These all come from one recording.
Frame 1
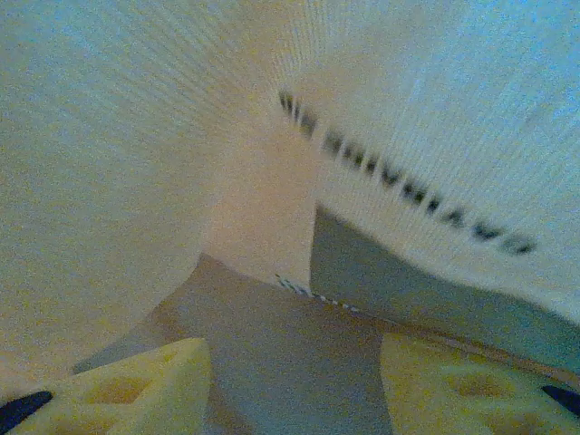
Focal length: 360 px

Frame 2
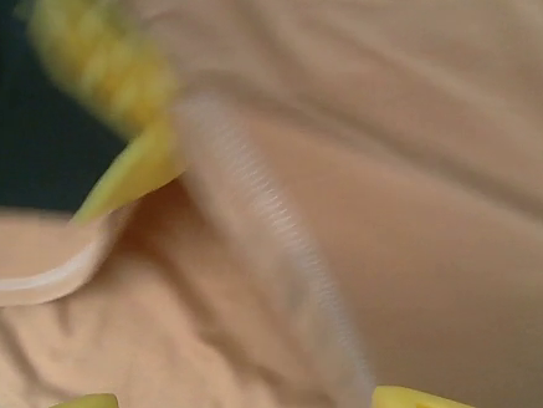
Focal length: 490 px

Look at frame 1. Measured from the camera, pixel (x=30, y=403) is 2.4 inches away.
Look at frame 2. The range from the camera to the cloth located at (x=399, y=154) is 9.7 inches.
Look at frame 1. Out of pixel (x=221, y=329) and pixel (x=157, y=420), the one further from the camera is pixel (x=221, y=329).
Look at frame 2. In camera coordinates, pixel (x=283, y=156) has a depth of 10.4 inches.
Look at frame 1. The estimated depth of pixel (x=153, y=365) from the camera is 3.0 inches.
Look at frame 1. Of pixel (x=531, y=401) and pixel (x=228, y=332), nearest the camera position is pixel (x=531, y=401).
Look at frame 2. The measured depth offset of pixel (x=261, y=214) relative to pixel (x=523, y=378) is 2.4 inches.
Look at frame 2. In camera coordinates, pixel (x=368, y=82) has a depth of 10.7 inches.
